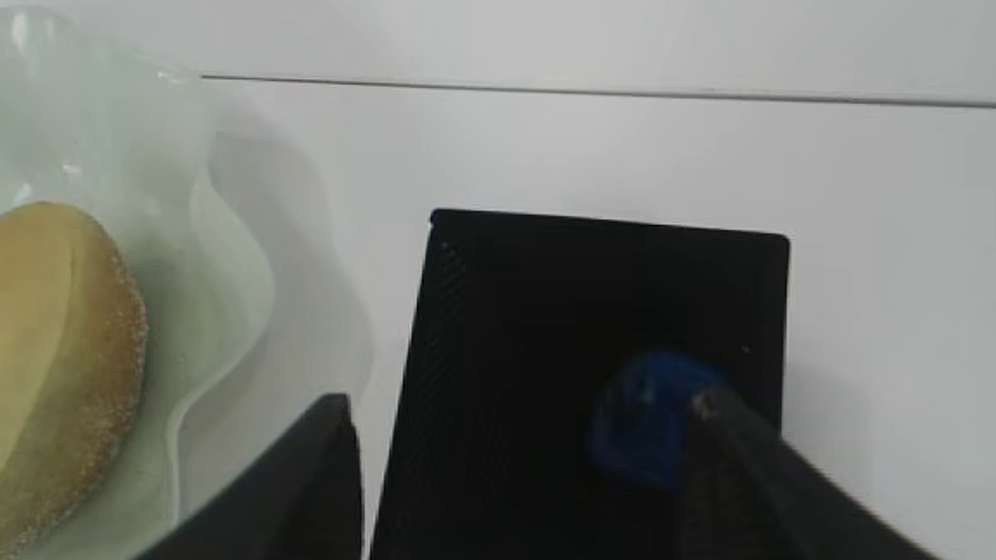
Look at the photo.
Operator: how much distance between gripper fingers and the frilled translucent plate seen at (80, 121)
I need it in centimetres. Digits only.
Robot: 24.0
